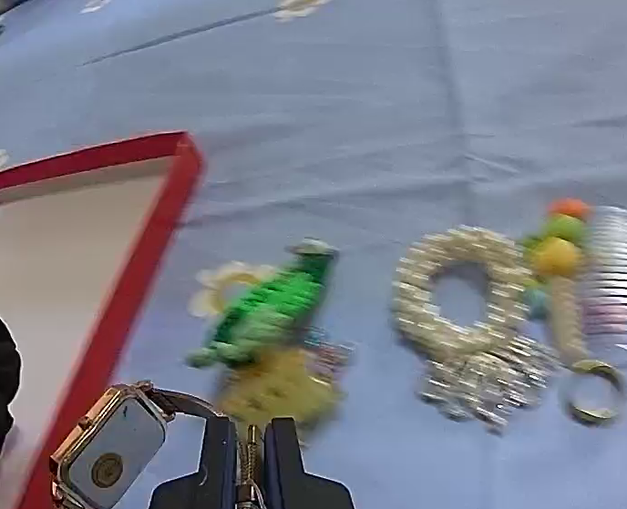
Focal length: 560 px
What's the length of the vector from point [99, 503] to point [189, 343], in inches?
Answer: About 5.1 in
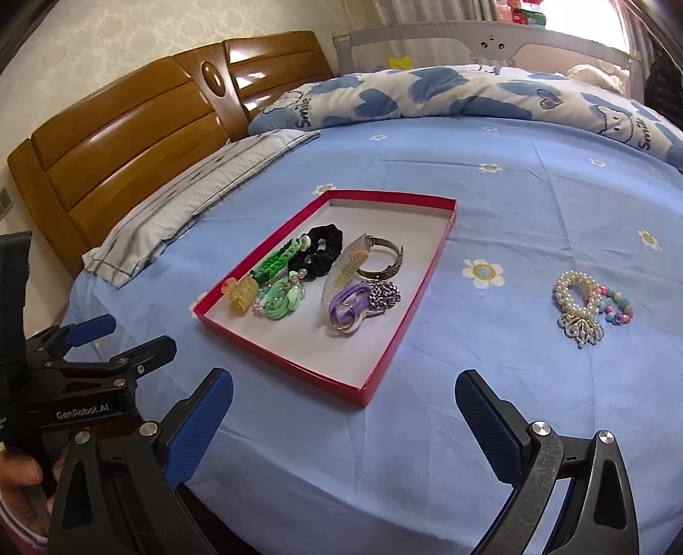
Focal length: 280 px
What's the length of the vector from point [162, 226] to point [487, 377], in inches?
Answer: About 25.0 in
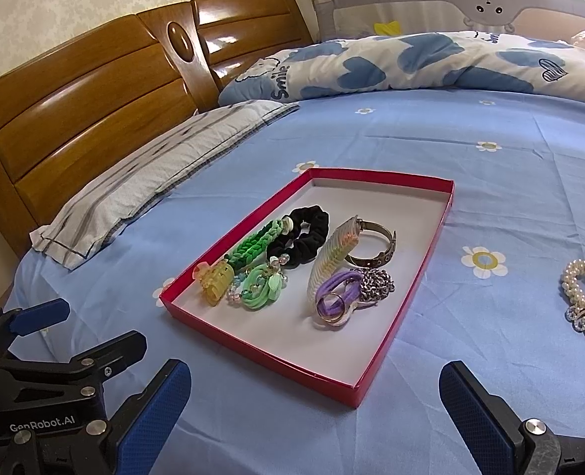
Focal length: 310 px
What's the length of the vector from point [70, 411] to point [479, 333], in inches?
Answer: About 10.0 in
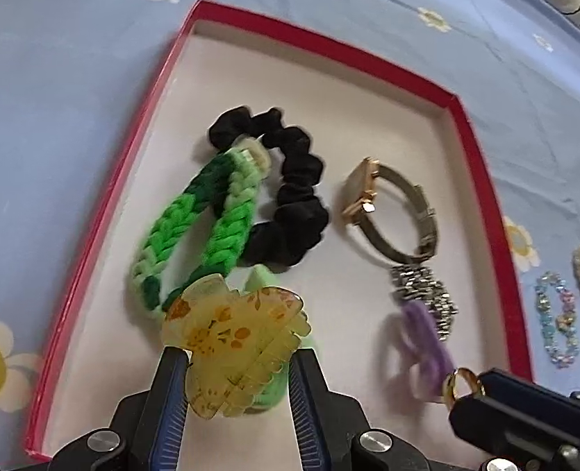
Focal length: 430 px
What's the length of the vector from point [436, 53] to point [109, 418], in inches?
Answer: About 16.6 in
